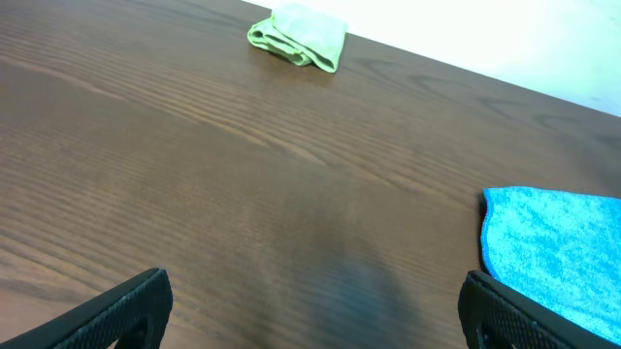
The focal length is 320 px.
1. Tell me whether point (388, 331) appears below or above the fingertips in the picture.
Below.
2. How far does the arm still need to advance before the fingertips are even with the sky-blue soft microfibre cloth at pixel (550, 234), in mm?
Approximately 181 mm.
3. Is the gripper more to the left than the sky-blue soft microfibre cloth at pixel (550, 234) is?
Yep
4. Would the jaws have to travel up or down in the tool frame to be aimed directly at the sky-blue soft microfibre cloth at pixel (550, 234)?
Down.
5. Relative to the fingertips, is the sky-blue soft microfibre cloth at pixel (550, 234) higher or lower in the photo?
Higher.
